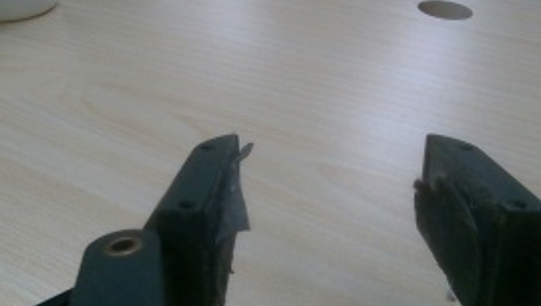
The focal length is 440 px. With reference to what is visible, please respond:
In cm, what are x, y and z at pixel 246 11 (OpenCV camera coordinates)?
(-2.1, -12.5, 38.2)

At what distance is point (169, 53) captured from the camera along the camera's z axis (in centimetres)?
31.5

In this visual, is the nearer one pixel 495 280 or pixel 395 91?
pixel 495 280

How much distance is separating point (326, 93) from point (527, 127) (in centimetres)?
12.0

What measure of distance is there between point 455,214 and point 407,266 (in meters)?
0.097

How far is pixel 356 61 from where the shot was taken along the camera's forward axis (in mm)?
310

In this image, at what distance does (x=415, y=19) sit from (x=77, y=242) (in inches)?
12.71

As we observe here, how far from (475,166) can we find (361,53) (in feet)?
0.824

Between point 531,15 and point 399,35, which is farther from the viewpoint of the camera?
point 531,15

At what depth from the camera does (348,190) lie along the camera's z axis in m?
0.207

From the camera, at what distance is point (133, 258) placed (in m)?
0.065

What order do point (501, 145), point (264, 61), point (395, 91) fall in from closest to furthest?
1. point (501, 145)
2. point (395, 91)
3. point (264, 61)

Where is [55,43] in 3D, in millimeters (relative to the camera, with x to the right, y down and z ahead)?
(-158, -81, 325)

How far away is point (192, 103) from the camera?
26.3cm

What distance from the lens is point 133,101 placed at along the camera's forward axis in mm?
265

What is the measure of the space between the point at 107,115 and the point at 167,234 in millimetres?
199

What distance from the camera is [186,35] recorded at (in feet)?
1.114

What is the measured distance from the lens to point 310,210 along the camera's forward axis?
7.75 inches

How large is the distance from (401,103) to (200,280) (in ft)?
0.722

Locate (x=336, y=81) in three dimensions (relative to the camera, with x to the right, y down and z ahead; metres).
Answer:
(0.044, -0.047, 0.287)

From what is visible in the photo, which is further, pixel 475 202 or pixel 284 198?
pixel 284 198

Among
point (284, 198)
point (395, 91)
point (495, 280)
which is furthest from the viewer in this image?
point (395, 91)

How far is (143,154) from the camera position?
0.226 meters
